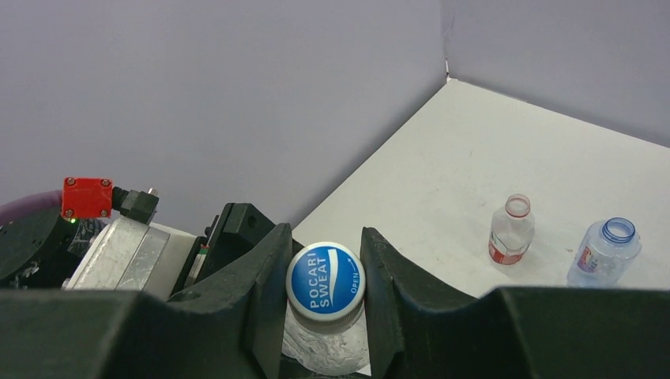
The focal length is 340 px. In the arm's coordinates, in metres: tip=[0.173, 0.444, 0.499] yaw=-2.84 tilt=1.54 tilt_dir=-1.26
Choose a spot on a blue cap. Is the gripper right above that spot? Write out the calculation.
Blue cap: pixel (326, 274)
Where the gripper would land: below the image
Error right in the image ≈ 0.005 m
Error up in the image ≈ -0.026 m (as if seen from straight overhead; perspective puts the point's pixel above the landing spot)
Image right, in the arm's axes = (cos(yaw), sin(yaw)) = (cos(-2.84), sin(-2.84)) = (-0.955, -0.297)
Image up, in the arm's axes = (-sin(yaw), cos(yaw)) = (0.297, -0.955)
Move = error right × image right + error up × image up = 0.005 × (-0.955, -0.297) + (-0.026) × (0.297, -0.955) = (-0.012, 0.023) m
New position = tip + move = (0.173, 0.444) + (-0.012, 0.023) = (0.161, 0.467) m
Distance to move = √((-0.012)² + 0.023²) = 0.026 m
Lined up (within 0.02 m)? 0.026 ≥ 0.02, so no
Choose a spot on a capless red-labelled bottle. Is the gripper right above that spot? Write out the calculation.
Capless red-labelled bottle: pixel (513, 221)
Where the gripper would land: below the image
Error right in the image ≈ 0.154 m
Error up in the image ≈ 0.188 m
Image right, in the arm's axes = (cos(yaw), sin(yaw)) = (cos(-2.84), sin(-2.84)) = (-0.955, -0.297)
Image up, in the arm's axes = (-sin(yaw), cos(yaw)) = (0.297, -0.955)
Move = error right × image right + error up × image up = 0.154 × (-0.955, -0.297) + 0.188 × (0.297, -0.955) = (-0.091, -0.225) m
New position = tip + move = (0.173, 0.444) + (-0.091, -0.225) = (0.082, 0.219) m
Distance to move = √((-0.091)² + (-0.225)²) = 0.243 m
Lined up (within 0.02 m)? 0.243 ≥ 0.02, so no
